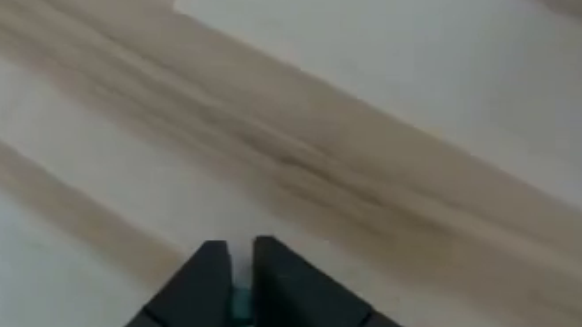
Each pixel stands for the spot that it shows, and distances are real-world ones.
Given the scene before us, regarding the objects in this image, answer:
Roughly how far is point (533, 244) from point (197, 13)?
0.078m

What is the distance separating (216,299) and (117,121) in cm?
5.3

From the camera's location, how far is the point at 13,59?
0.383 feet

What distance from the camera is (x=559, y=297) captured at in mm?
109

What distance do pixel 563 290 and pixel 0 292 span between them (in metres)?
0.106

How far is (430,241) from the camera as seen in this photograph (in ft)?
0.363

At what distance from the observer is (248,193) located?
0.368ft

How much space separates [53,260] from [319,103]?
6.2 cm

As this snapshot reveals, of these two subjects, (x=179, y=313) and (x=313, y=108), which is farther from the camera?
(x=313, y=108)

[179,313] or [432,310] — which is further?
[432,310]

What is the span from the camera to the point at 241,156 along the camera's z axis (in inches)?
4.46

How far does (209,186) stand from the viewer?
112 mm

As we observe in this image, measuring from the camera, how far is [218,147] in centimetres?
11.4

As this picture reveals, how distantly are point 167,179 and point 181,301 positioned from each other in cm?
4.1

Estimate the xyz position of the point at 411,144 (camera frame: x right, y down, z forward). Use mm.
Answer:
(22, -4, 114)

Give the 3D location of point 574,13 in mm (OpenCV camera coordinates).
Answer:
(52, -28, 117)

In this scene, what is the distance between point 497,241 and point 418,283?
1.6 centimetres

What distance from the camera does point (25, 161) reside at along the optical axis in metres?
0.113

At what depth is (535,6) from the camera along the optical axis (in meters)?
0.118

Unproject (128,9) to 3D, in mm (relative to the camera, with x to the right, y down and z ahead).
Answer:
(-35, -33, 118)
